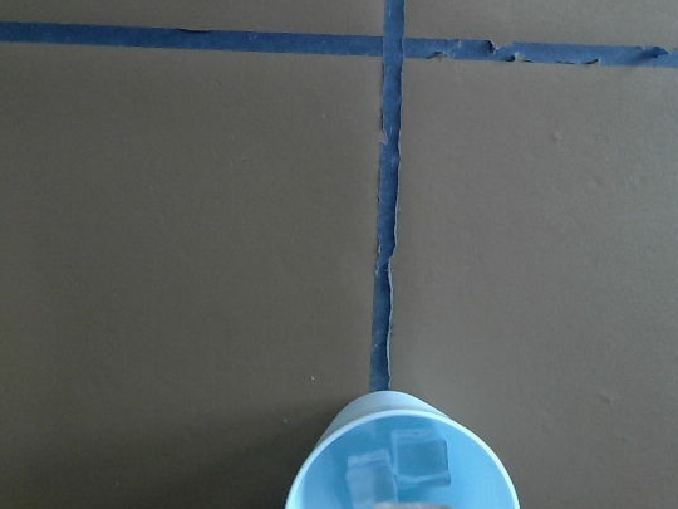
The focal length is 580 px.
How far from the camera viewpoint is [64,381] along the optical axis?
10.90 inches

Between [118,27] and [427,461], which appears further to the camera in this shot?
[118,27]

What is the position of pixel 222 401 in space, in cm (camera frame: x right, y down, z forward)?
(-5.4, 6.8, 27.4)

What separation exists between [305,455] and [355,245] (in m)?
0.100

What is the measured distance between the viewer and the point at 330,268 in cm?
27.5

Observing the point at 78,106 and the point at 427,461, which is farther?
the point at 78,106

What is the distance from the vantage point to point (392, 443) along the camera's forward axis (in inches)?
10.37

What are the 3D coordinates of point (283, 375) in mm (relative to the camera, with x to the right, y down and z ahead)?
(-26, 56, 274)

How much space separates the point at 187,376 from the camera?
0.275 metres

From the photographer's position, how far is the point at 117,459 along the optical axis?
27.5 centimetres

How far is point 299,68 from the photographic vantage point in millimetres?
277

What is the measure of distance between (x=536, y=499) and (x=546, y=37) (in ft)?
0.719

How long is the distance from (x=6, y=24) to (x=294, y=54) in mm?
139

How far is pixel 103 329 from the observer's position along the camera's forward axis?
27.7 cm

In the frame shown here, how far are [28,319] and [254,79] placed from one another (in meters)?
0.155

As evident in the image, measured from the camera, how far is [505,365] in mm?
271

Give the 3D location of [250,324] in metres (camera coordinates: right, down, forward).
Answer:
(-0.041, 0.033, 0.275)

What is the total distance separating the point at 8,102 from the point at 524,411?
284 millimetres

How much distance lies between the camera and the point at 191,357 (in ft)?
0.904

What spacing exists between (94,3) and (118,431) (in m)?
0.203
